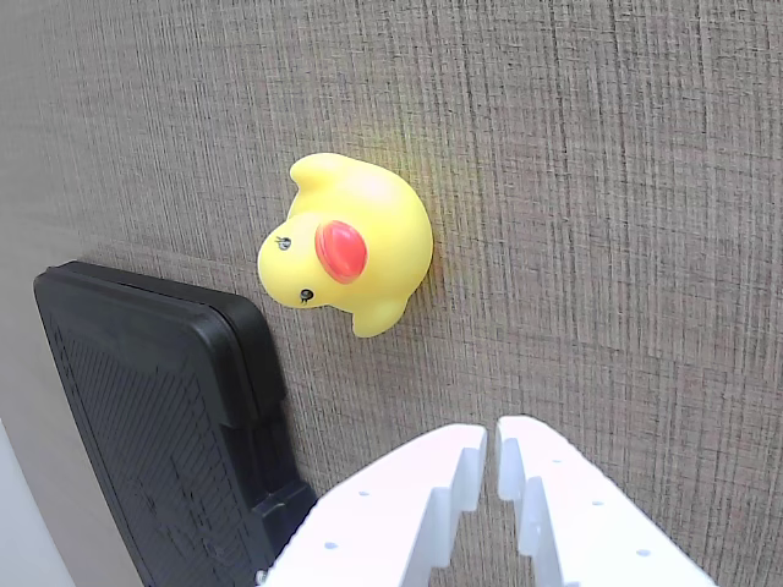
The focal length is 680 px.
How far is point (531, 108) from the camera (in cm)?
12.2
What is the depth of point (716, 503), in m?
0.130
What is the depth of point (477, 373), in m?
0.157
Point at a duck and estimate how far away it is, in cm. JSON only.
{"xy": [349, 250], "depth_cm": 13.2}
